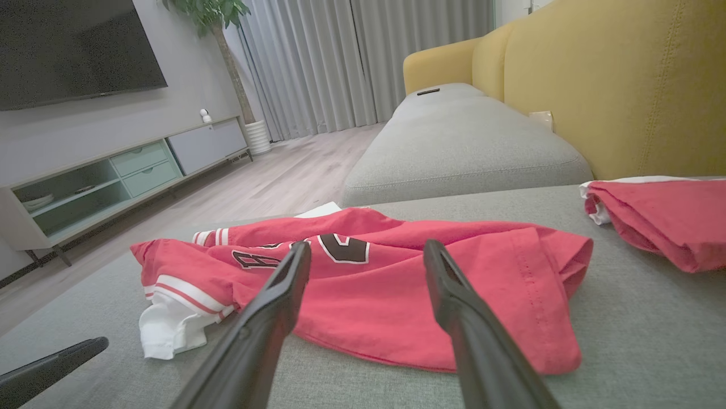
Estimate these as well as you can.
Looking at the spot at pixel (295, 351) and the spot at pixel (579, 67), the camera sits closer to the spot at pixel (295, 351).
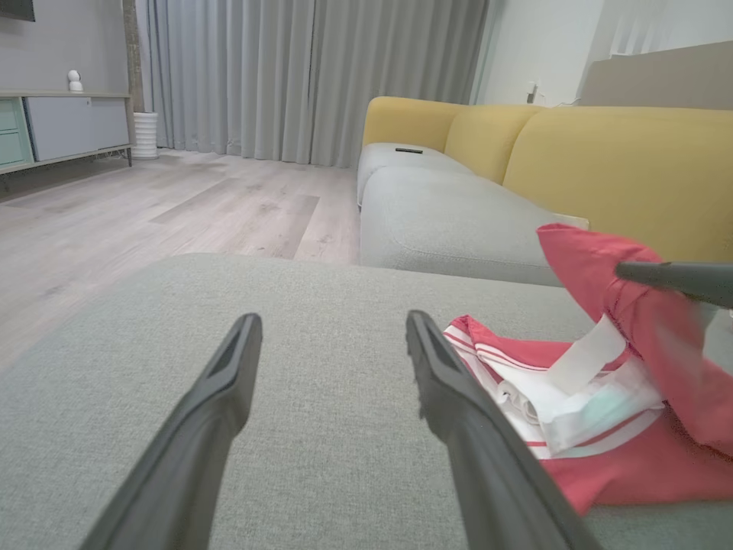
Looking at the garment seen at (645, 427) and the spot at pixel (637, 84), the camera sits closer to the garment seen at (645, 427).
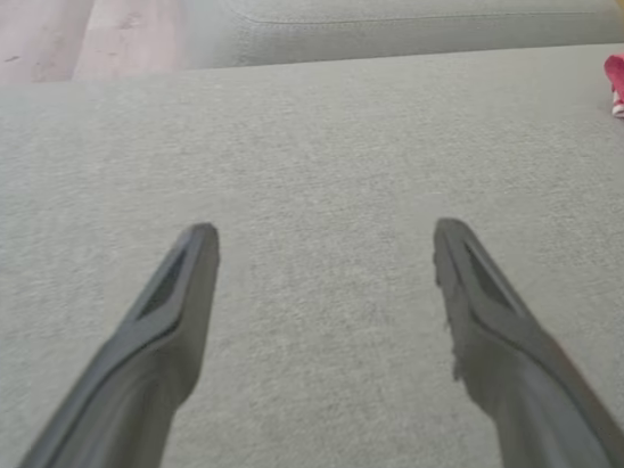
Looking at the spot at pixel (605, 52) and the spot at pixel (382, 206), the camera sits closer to the spot at pixel (382, 206).
